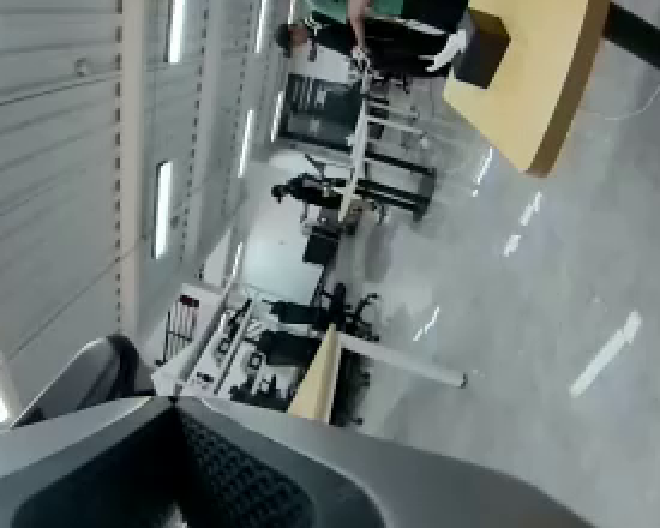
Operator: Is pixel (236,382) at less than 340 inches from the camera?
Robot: yes
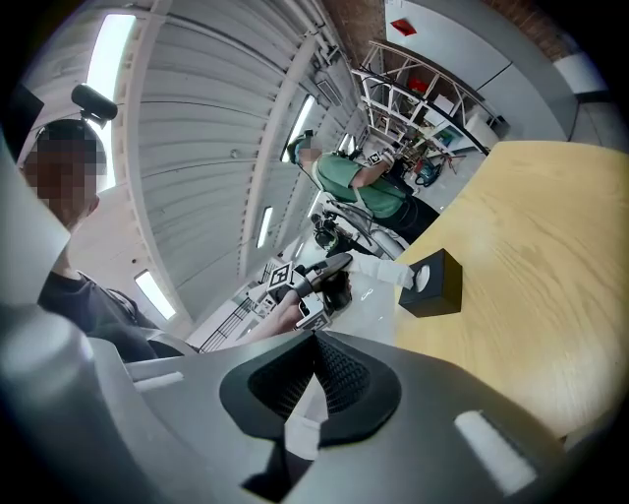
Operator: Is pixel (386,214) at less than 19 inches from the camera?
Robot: no
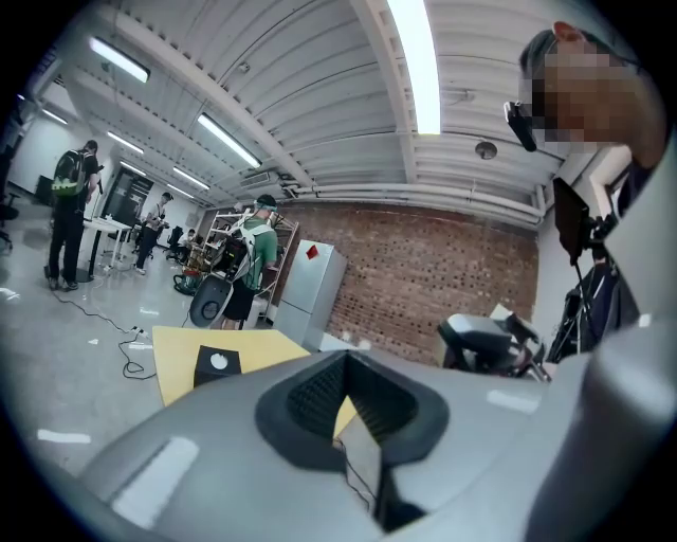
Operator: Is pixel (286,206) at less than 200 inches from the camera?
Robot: yes
